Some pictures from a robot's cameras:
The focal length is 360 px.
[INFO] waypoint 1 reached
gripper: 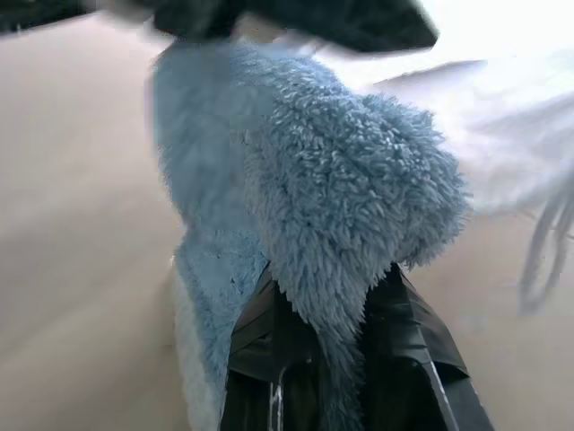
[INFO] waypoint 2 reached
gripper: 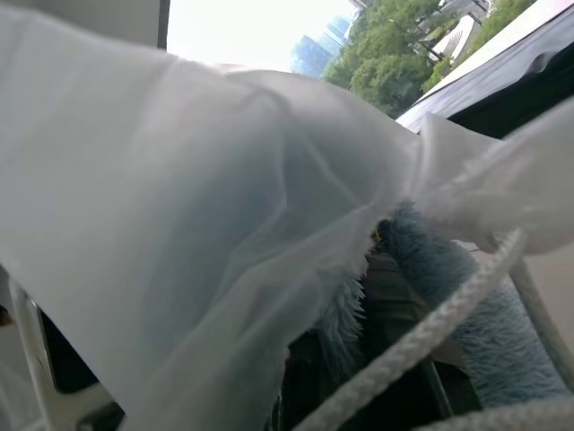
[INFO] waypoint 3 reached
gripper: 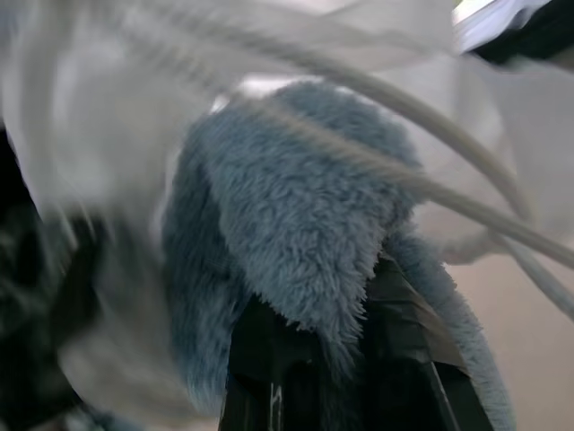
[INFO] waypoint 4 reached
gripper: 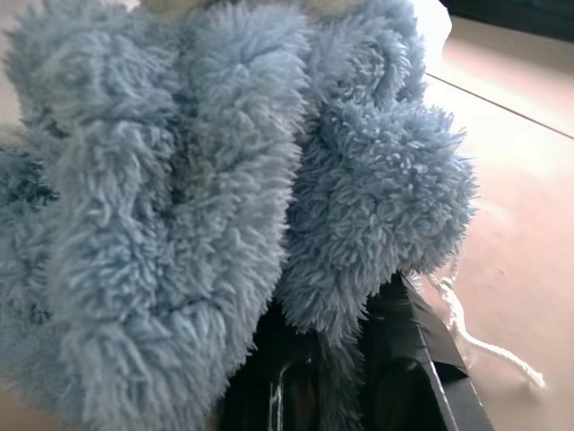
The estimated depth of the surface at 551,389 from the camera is 10 cm.
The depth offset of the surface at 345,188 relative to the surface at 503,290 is -7 cm.
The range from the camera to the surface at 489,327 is 11 cm.
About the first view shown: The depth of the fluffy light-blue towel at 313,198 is 6 cm.
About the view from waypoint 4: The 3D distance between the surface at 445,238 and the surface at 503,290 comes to 9 cm.
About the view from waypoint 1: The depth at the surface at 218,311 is 11 cm.
